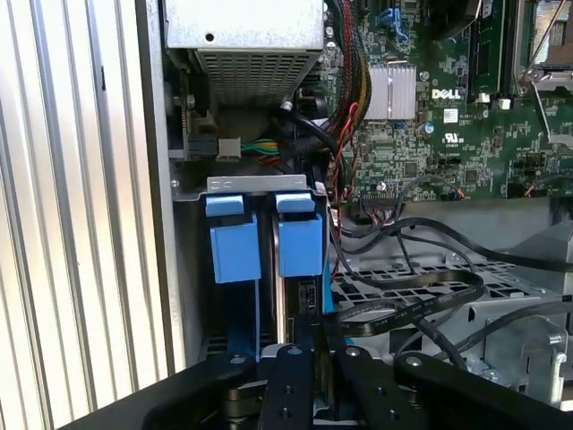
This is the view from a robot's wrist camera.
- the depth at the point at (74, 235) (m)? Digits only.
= 0.290
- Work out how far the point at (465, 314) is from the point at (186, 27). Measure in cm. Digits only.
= 24.6
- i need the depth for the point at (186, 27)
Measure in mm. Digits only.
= 135
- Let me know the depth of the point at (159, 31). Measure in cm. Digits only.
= 13.3
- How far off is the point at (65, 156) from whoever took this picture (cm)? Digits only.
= 28.1
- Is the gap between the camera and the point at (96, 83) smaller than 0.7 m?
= yes
